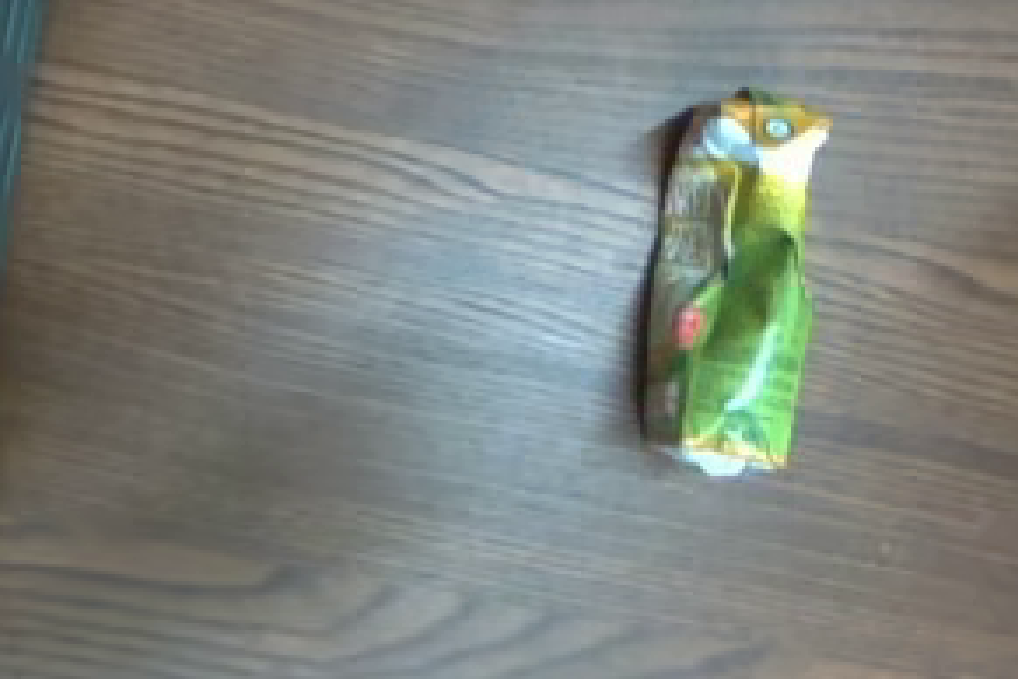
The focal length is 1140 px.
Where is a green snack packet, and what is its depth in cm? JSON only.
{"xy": [729, 302], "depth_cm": 39.3}
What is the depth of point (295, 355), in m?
0.42
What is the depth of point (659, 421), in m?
0.40
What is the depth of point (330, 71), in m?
0.43
